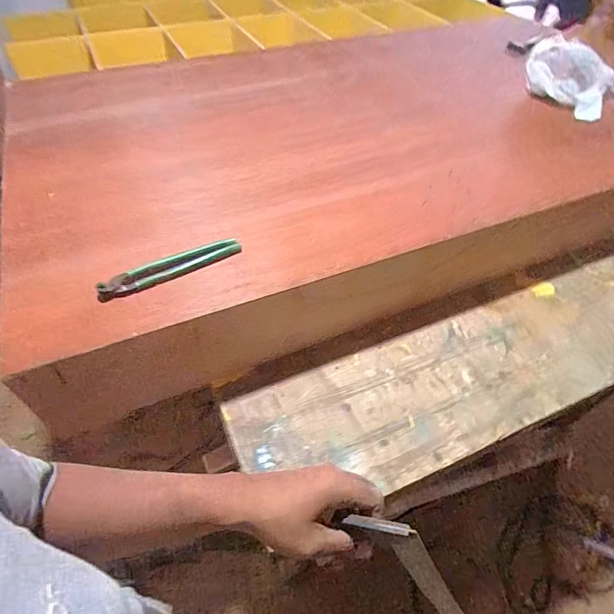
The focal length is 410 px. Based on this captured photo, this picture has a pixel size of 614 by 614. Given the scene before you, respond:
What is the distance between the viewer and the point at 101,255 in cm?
85.1

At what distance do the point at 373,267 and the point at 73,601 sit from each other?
692 millimetres

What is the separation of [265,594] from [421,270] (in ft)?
3.742

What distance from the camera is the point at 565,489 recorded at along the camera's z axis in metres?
1.507

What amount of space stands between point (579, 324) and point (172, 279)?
948 mm

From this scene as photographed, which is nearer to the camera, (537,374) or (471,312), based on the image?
(537,374)

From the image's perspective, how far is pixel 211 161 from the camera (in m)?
1.099

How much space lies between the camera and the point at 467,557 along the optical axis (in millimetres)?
1378

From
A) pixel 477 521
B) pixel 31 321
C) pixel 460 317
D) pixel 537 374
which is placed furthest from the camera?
pixel 477 521

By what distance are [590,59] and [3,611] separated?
1895 mm

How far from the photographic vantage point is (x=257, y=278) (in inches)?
30.84

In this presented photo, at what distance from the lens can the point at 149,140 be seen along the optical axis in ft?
3.764

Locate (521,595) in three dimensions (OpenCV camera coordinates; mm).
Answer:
(712, 957, 1324)

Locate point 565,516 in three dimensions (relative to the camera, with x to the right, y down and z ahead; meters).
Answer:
(0.942, 0.763, 1.460)

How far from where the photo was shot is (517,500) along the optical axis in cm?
149.2

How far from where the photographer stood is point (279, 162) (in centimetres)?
109.7

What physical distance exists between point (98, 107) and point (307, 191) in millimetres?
828

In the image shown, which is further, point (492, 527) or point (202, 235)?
point (492, 527)

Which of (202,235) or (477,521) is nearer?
(202,235)

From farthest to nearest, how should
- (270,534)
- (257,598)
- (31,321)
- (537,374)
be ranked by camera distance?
(257,598) → (537,374) → (31,321) → (270,534)

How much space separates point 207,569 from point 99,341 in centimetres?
102.0

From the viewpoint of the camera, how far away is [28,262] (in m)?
0.843

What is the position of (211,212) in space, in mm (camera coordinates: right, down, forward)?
(-218, -215, 953)
